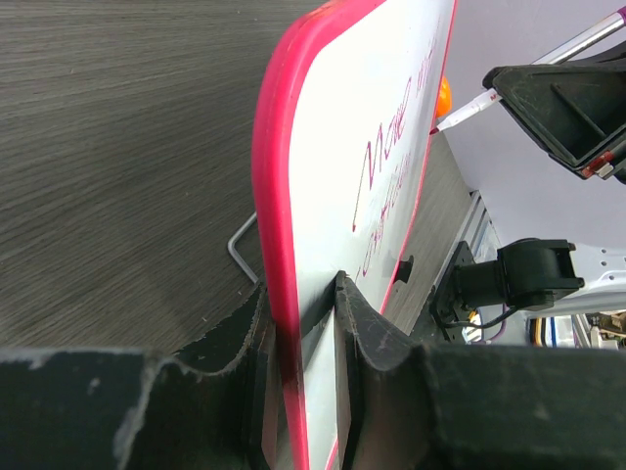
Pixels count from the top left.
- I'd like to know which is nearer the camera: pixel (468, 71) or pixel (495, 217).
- pixel (468, 71)
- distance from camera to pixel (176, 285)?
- 238 mm
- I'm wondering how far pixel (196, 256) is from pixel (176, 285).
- 24 mm
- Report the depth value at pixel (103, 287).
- 205 mm
